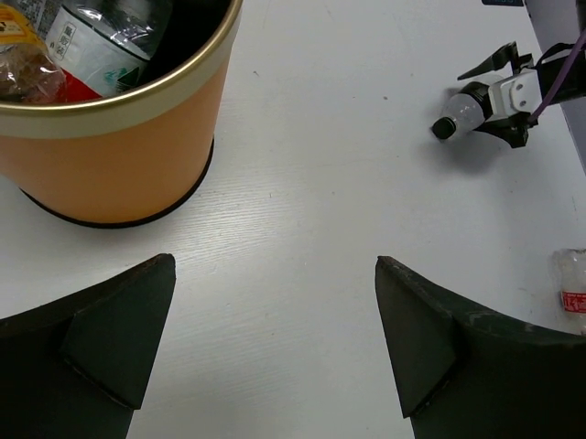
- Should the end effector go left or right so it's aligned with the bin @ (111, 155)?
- Left
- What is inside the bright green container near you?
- It's orange-brown, not green; it holds plastic bottles.
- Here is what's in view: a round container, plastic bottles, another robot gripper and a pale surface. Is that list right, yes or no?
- Yes
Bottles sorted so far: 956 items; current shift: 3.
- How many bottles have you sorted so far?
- 956 items
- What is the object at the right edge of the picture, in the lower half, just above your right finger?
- It is a clear plastic bottle with a red label, partly cut off by the edge.
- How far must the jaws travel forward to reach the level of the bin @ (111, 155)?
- 94 mm
